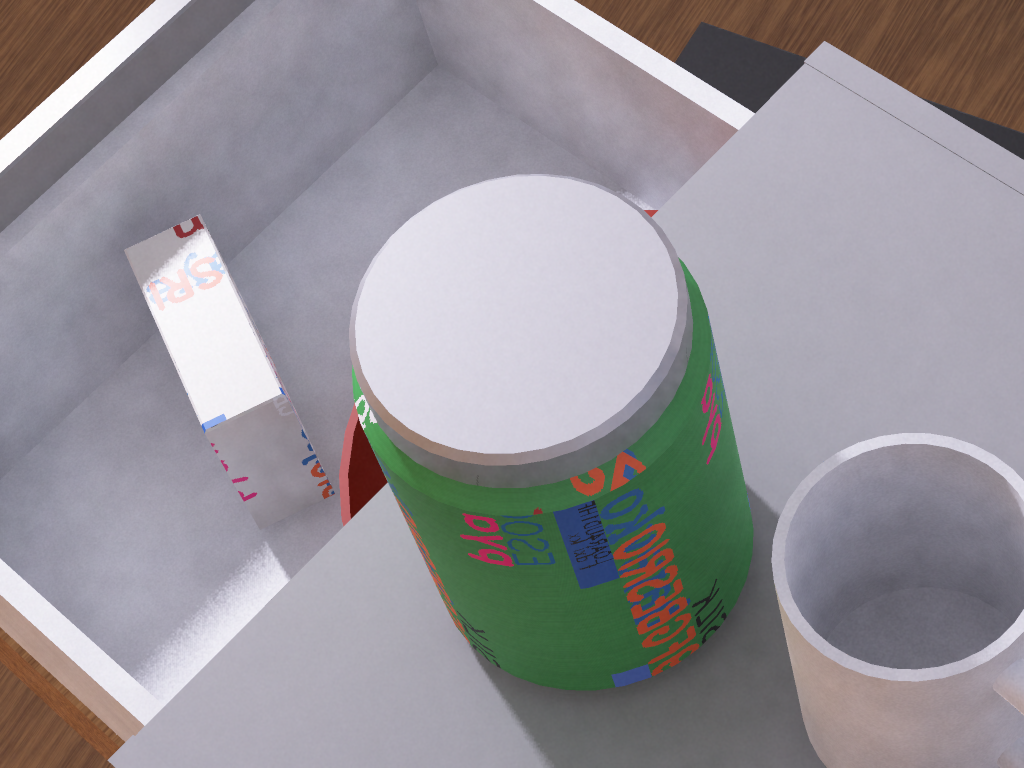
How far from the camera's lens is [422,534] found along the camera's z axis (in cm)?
63.6

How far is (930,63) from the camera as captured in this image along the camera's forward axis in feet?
7.466

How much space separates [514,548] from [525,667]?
7.5 centimetres

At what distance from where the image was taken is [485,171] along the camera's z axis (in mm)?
938

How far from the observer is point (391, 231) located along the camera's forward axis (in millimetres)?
932

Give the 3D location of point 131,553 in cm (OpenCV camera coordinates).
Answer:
(-13.2, 5.9, 88.2)

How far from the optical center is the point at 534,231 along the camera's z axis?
2.010ft

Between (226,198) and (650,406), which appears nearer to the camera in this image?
(650,406)

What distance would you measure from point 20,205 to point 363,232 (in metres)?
0.139

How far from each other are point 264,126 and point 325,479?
0.133m

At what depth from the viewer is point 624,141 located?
890mm

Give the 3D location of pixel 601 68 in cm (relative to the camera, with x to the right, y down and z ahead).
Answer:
(3.0, -10.6, 85.8)

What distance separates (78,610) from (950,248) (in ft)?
1.078

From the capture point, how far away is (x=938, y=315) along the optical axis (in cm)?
72.8

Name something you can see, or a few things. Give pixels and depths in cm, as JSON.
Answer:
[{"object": "jar", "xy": [555, 428], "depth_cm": 58.3}]

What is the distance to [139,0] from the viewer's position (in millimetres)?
2487

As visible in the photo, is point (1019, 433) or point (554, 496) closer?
point (554, 496)

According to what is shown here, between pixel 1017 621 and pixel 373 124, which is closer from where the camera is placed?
pixel 1017 621
